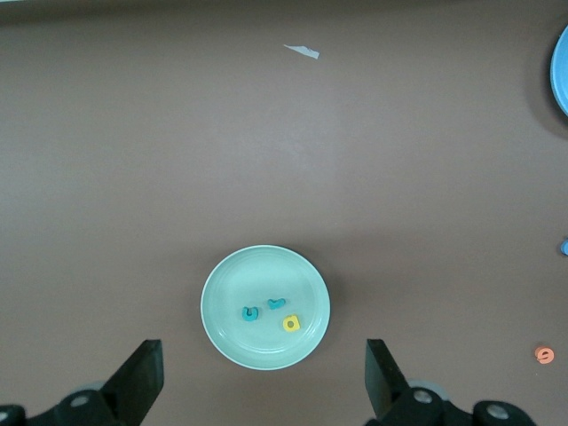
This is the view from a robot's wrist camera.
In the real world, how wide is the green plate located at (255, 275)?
About 19.8 cm
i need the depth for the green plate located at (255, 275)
About 54.3 cm
